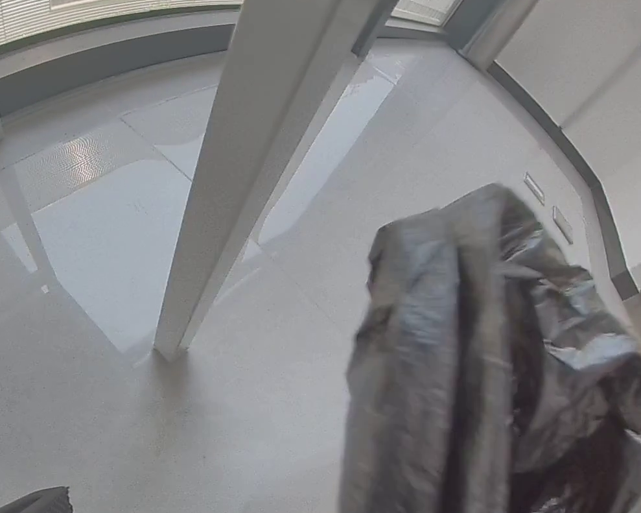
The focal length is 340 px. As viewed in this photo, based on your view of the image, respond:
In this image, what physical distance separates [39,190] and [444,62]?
5.965 ft

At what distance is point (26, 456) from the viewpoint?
164 mm

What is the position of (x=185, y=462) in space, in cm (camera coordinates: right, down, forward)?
(-10.7, 17.4, 23.4)

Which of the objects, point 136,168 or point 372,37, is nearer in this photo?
point 136,168

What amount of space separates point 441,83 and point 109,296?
142.0cm

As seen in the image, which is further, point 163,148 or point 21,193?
point 163,148

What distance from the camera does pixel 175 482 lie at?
0.722 ft

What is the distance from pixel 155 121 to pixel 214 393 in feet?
1.274

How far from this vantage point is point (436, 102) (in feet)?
3.576

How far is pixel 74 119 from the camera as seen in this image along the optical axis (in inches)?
14.70

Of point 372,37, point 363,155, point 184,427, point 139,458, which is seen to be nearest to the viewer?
point 139,458

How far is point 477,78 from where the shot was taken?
1.840 meters

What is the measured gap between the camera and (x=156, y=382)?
0.257 m

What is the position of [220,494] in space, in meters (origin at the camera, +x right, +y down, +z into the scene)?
(-0.075, 0.203, 0.234)

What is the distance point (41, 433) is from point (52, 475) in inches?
1.43

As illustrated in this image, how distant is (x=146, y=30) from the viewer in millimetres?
469

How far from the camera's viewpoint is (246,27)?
83 mm

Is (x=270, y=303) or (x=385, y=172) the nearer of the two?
(x=270, y=303)

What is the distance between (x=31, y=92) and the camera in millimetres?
328

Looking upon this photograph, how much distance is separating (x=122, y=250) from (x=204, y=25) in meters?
0.495

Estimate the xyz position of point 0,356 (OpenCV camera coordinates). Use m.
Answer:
(-0.268, 0.076, 0.190)

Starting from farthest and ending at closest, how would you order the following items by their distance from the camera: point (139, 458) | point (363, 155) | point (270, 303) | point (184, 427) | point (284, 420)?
point (363, 155), point (270, 303), point (284, 420), point (184, 427), point (139, 458)

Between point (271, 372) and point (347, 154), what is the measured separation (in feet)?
1.406
